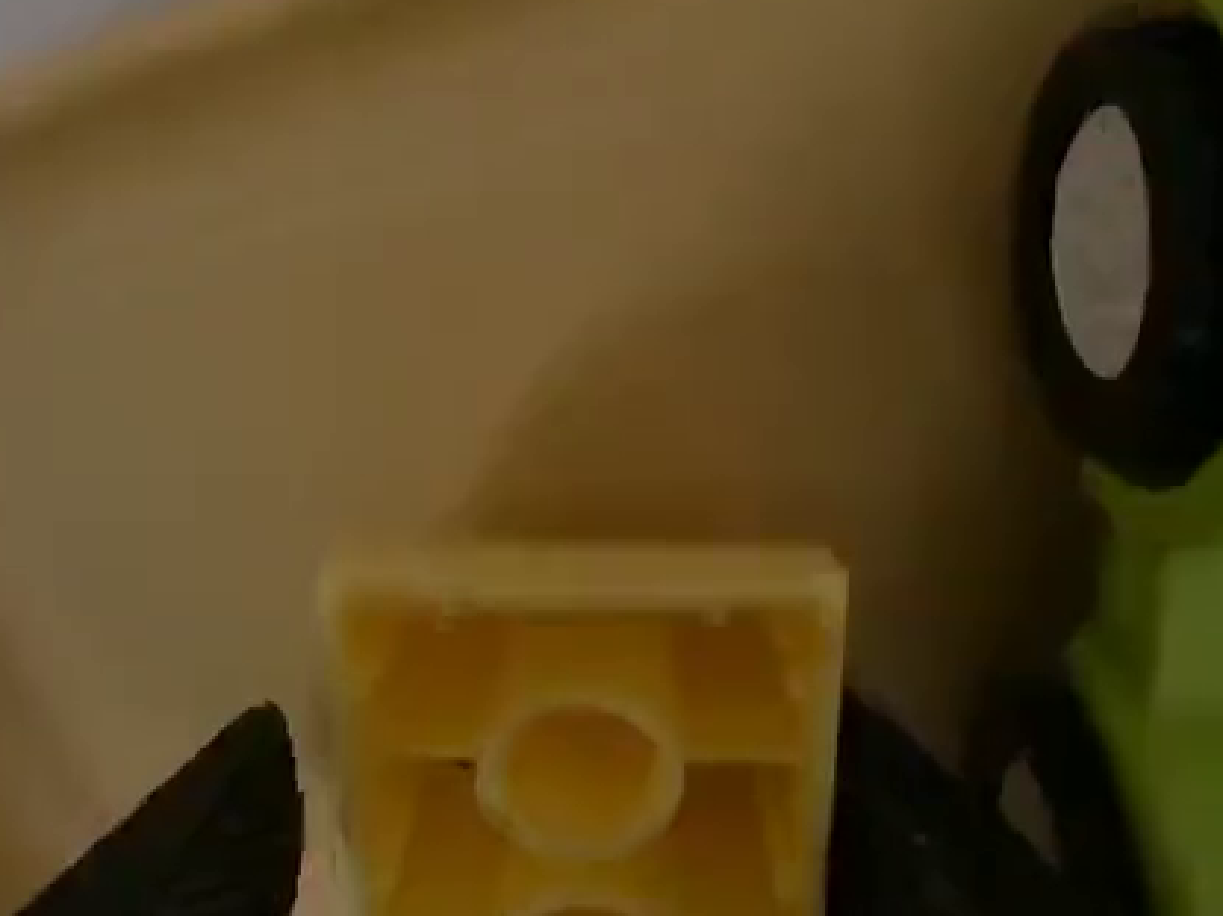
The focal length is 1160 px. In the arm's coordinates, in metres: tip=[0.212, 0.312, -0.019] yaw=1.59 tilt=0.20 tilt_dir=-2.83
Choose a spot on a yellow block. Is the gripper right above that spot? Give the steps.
Yellow block: at (584, 779)
Where the gripper would land: (555, 761)
Error right in the image ≈ 0.002 m
Error up in the image ≈ 0.010 m
Image right, in the arm's axes = (cos(yaw), sin(yaw)) = (cos(1.59), sin(1.59)) = (-0.019, 1.000)
Image up, in the arm's axes = (-sin(yaw), cos(yaw)) = (-1.000, -0.019)
Move = error right × image right + error up × image up = 0.002 × (-0.019, 1.000) + 0.010 × (-1.000, -0.019) = (-0.010, 0.002) m
New position = tip + move = (0.212, 0.312) + (-0.010, 0.002) = (0.202, 0.314) m
Distance to move = √((-0.010)² + 0.002²) = 0.010 m
Lined up (within 0.02 m)? 0.010 < 0.02, so yes
